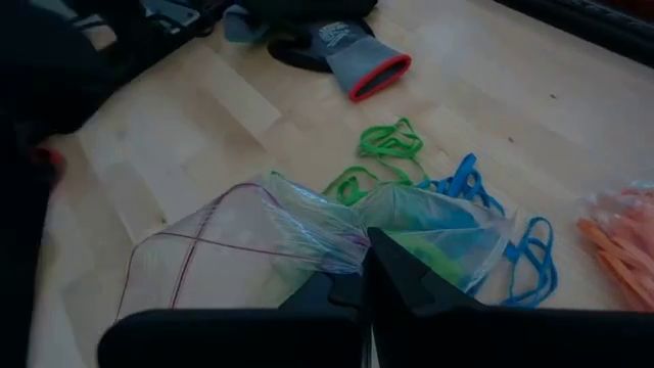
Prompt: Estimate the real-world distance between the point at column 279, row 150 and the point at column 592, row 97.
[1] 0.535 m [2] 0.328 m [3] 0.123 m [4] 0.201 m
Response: [2]

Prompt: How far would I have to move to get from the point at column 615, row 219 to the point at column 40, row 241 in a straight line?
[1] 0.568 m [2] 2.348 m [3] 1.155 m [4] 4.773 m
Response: [1]

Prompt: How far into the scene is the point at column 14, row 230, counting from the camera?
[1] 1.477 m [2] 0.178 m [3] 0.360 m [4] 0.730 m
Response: [3]

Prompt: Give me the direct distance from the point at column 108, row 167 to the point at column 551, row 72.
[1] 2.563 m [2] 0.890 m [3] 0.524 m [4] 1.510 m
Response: [3]

